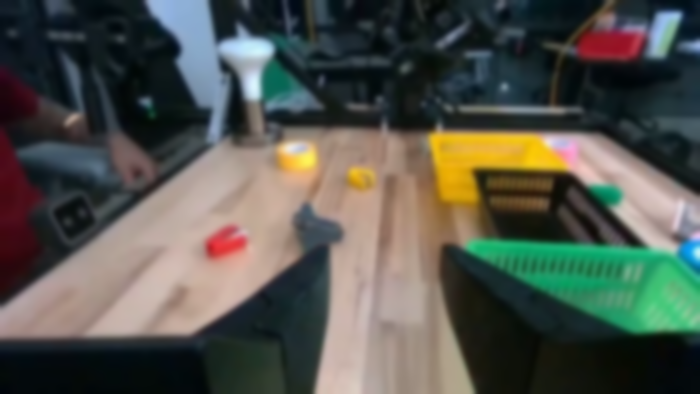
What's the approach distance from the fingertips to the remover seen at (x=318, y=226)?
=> 9.3 in
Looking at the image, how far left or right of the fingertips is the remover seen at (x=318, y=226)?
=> Left: 1.9 in
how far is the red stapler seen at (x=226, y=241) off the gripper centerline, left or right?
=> Left: 5.6 in
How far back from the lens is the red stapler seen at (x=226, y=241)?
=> 14.1 in
